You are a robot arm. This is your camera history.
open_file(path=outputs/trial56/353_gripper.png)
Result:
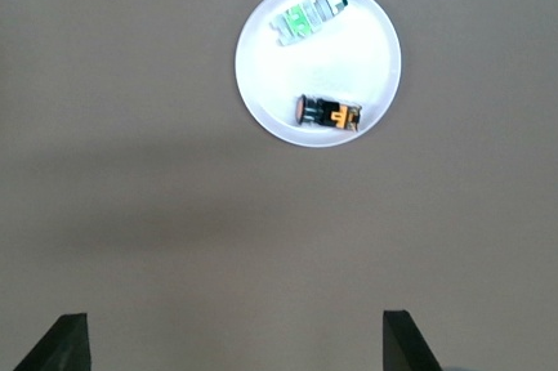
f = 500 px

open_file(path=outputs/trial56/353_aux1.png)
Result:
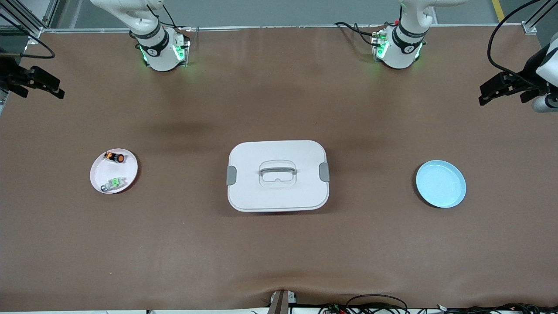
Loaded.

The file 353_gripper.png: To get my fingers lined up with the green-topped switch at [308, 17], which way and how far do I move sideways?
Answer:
Right by 2.3 in
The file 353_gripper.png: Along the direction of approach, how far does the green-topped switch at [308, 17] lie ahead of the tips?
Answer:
15.4 in
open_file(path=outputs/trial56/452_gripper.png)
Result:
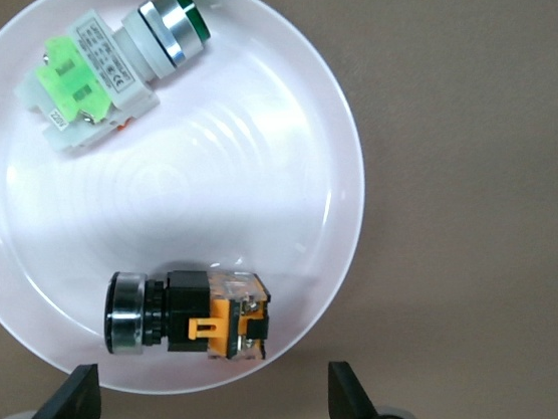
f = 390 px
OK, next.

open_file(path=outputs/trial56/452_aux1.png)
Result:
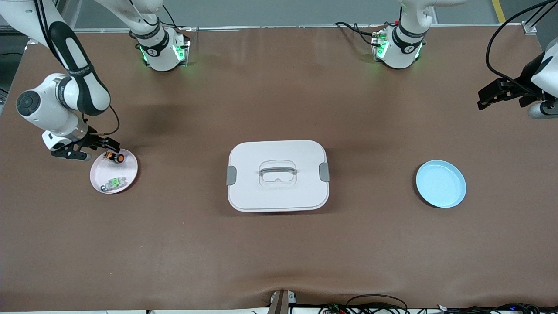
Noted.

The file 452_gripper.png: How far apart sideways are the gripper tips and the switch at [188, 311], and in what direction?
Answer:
Left by 0.4 in
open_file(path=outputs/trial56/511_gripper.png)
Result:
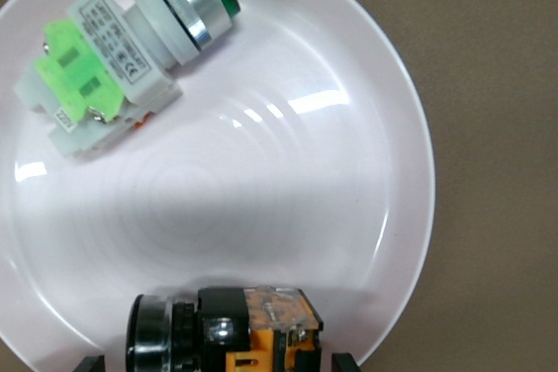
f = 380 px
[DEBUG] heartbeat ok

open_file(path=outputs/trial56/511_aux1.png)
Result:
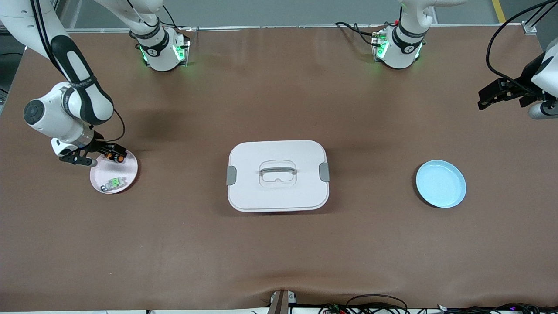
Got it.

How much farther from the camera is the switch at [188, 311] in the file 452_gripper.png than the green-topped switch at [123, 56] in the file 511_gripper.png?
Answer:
1.4 in
